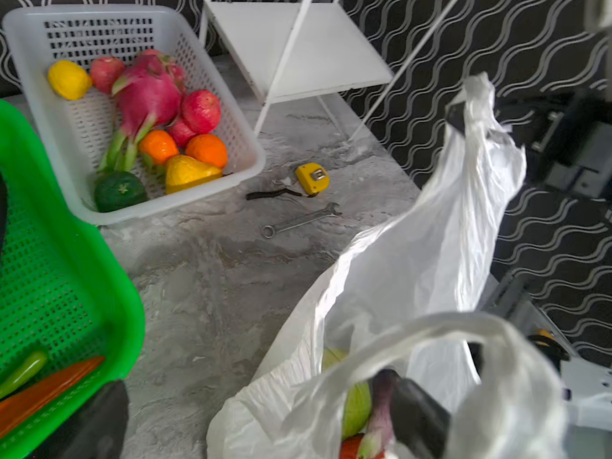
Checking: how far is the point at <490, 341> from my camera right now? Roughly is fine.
Close to 89 mm.
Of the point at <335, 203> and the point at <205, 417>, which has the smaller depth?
That's the point at <205, 417>.
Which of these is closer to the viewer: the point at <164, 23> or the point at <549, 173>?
Pretty sure it's the point at <549, 173>.
